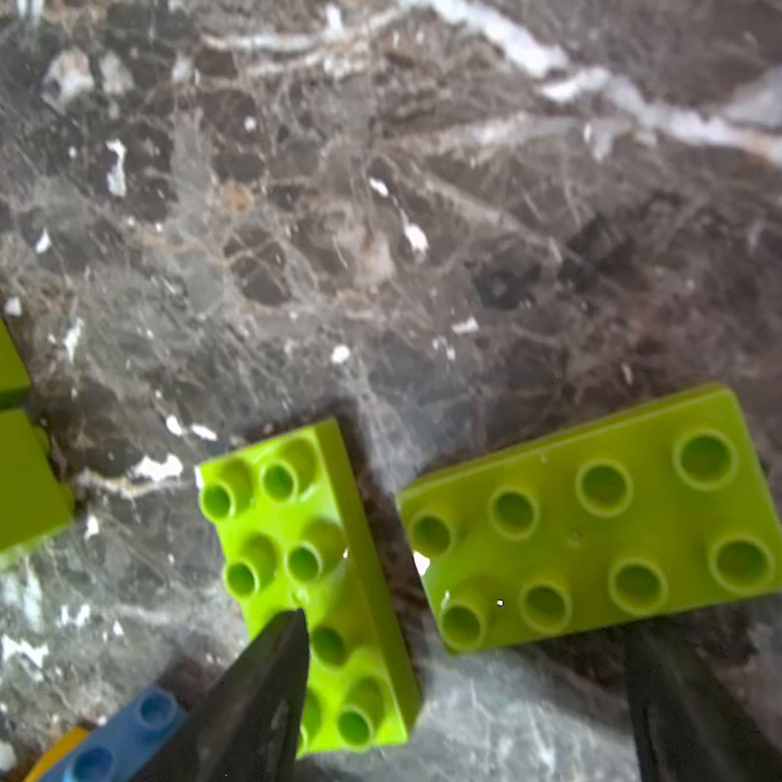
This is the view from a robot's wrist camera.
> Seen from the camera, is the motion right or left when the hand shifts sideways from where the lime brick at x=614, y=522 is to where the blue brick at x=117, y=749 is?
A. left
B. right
A
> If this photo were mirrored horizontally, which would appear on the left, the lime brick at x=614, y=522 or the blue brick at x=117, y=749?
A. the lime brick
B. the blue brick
A
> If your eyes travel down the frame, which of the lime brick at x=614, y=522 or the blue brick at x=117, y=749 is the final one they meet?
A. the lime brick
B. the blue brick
B
